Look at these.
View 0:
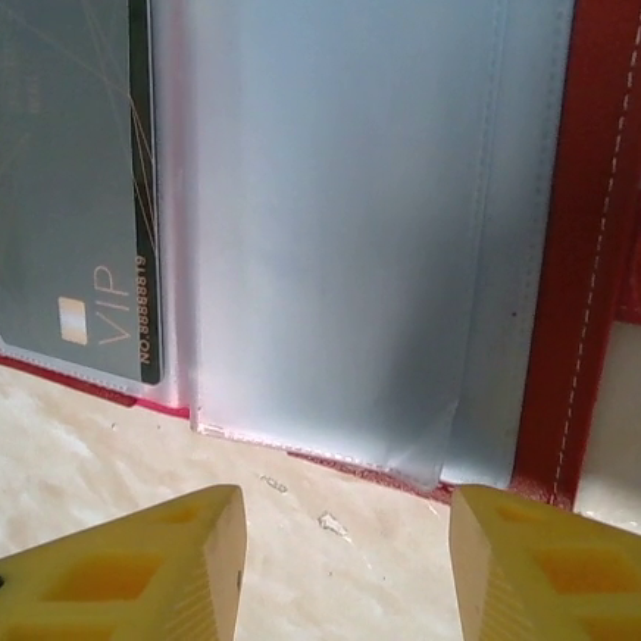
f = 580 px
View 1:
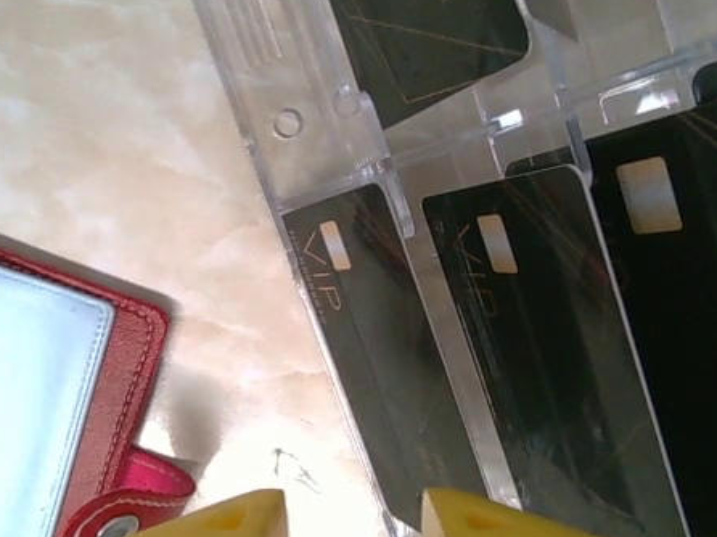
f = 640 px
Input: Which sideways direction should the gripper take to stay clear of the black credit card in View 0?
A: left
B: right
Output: B
